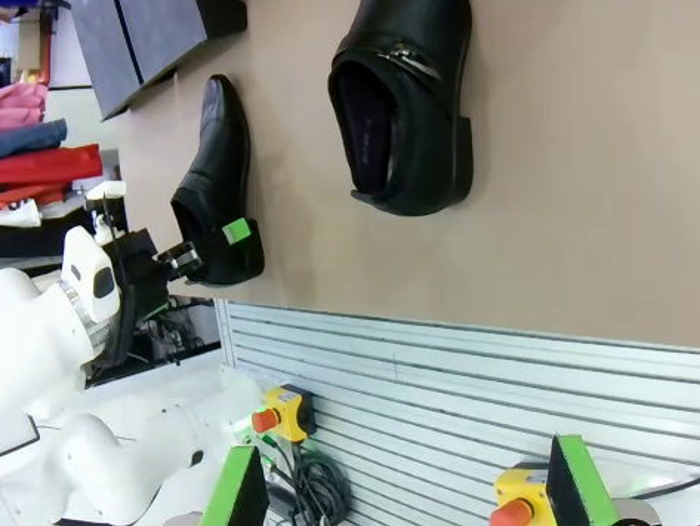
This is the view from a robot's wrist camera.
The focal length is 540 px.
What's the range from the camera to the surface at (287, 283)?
66.7 cm
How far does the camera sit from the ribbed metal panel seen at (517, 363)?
59.3 cm
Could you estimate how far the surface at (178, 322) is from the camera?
321.3 cm
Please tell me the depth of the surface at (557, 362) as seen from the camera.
55.1 cm
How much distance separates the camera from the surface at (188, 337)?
315.9 cm
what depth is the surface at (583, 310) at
38.0 cm
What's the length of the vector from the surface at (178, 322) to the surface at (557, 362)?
297.1 cm
